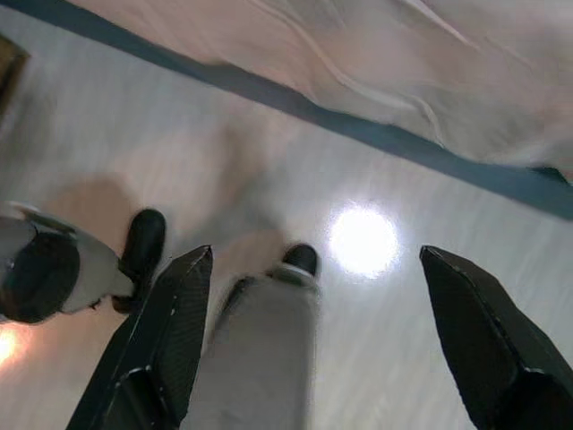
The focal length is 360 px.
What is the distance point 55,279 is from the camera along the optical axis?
1.080 feet

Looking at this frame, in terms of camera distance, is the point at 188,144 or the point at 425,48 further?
the point at 188,144

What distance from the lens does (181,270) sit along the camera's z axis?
91mm

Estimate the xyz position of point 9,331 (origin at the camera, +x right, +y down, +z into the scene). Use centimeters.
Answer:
(-51.4, 22.4, 66.2)

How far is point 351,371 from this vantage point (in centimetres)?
62.9

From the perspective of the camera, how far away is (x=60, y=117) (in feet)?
2.177

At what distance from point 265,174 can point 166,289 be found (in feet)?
1.835

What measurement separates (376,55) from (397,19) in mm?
50

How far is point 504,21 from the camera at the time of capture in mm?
227

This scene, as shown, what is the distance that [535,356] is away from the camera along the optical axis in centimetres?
6.7

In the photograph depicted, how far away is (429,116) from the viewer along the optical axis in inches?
14.64

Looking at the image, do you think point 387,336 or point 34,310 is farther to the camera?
point 387,336

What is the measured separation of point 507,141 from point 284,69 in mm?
241

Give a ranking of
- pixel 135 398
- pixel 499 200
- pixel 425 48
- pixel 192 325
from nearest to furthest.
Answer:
pixel 135 398, pixel 192 325, pixel 425 48, pixel 499 200

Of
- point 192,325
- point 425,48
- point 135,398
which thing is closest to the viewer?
point 135,398

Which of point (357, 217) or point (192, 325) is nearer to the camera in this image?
point (192, 325)

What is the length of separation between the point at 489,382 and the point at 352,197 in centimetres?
56.2

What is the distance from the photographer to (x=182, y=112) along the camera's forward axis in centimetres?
64.7

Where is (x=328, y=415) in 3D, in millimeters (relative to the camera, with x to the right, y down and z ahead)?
(71, 361, 633)

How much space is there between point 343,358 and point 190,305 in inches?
23.69

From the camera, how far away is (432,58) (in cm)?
28.5

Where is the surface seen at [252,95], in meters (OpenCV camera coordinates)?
(-0.064, -0.205, 0.644)

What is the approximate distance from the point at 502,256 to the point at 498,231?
0.043 m
